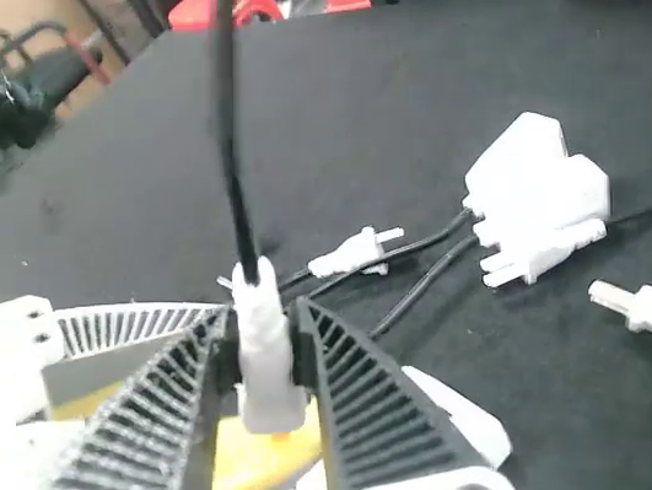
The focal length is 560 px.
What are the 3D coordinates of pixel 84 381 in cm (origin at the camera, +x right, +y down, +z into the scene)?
(-6.9, 3.9, 15.7)

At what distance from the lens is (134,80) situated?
0.65 m

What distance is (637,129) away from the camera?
0.939 ft

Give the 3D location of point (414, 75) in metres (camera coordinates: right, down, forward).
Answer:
(0.063, -0.121, 0.403)

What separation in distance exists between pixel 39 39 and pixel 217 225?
2136 mm

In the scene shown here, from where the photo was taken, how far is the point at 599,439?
20.3cm

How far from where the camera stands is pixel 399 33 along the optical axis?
450 mm

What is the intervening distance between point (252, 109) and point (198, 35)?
0.23 metres

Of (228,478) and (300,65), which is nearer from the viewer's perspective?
(228,478)

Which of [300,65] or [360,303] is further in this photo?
[300,65]

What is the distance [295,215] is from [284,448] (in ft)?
0.77

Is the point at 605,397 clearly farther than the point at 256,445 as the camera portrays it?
Yes

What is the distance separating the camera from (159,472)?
82 mm

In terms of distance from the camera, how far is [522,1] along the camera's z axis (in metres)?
0.40

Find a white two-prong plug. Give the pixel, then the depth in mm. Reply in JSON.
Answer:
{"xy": [264, 385], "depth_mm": 117}

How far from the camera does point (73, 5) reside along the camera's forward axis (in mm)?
2234

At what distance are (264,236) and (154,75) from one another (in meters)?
0.36

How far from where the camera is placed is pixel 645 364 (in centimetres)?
21.3
